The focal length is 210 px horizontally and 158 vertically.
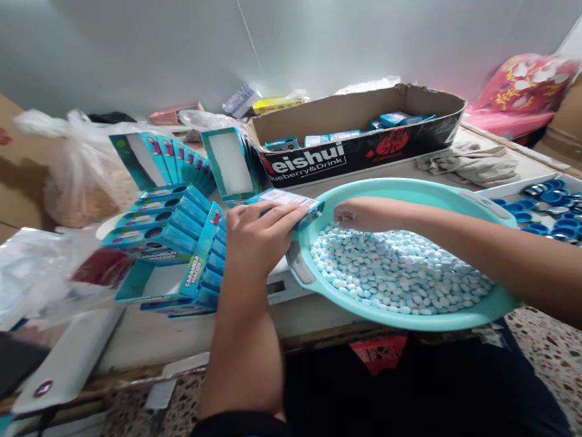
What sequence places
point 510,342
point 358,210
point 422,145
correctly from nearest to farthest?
point 358,210
point 510,342
point 422,145

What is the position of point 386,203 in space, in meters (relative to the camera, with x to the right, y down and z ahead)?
(0.129, -0.027, 0.267)

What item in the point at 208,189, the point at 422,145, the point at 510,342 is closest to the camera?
the point at 510,342

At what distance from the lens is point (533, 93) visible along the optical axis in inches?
31.49

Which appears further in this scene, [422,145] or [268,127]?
[268,127]

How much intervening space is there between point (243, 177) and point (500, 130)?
1327mm

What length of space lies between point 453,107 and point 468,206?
37.9 cm

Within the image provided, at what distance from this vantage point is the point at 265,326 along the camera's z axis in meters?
0.270

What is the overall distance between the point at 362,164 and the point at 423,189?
0.210 meters

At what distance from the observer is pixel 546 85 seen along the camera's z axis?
2.483 ft

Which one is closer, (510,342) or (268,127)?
(510,342)

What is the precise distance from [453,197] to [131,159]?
0.695m

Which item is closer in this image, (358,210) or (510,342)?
(358,210)

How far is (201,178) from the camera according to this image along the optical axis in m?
0.613

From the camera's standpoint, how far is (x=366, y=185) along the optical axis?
0.375 metres

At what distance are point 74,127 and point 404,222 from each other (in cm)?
81.5

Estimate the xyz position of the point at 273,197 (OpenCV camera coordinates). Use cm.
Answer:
(-2.5, -4.4, 32.9)

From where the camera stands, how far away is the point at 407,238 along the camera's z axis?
345 millimetres

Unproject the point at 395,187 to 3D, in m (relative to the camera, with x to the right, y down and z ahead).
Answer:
(0.193, -0.077, 0.362)

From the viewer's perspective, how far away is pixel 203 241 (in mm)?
355

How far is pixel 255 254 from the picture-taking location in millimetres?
258

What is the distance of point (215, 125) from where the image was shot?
83.8 centimetres

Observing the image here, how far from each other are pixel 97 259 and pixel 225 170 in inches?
14.33
